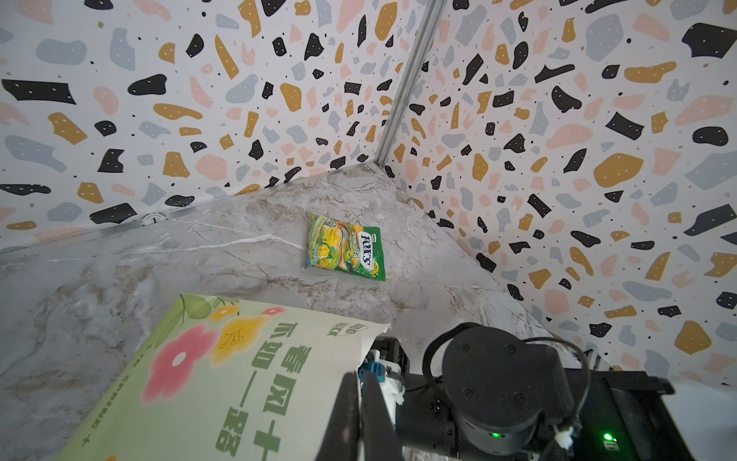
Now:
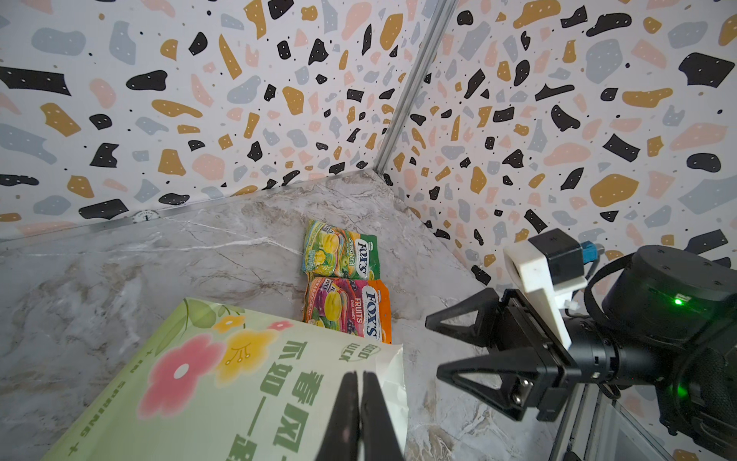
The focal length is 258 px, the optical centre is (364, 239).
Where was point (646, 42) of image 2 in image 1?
[648, 15]
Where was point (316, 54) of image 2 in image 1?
[311, 49]
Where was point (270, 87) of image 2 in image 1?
[267, 84]
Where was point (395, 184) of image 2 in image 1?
[397, 175]
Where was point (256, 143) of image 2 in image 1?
[256, 141]
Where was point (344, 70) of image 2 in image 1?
[340, 63]
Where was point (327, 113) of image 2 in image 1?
[325, 108]
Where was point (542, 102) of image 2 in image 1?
[542, 84]
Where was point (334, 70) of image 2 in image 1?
[330, 63]
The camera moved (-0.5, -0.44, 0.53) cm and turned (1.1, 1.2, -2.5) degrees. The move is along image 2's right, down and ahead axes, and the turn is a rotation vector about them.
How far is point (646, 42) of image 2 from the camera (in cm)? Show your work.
Match in image 1: (648, 15)
Lens distortion: small, but non-square pixels can throw off triangulation
Depth ≈ 41.8 cm
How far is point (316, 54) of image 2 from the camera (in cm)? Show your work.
Match in image 1: (311, 49)
Lens distortion: small, but non-square pixels can throw off triangulation
Depth ≈ 48.0 cm
